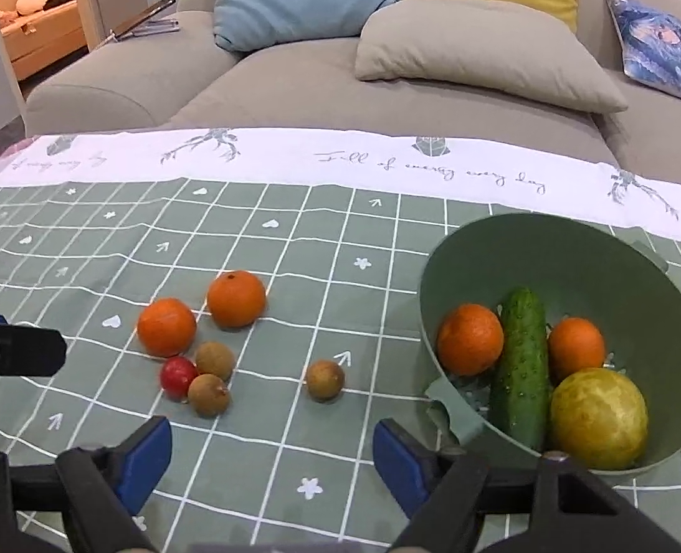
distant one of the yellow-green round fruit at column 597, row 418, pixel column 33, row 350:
yellow-green round fruit at column 597, row 418
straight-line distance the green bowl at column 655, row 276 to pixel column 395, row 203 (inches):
10.5
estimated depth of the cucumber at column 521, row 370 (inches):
10.6
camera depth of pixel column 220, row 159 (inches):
22.0
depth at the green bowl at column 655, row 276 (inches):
10.9
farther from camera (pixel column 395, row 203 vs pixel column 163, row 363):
pixel column 395, row 203
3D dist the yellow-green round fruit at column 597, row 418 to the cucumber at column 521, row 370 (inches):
2.4
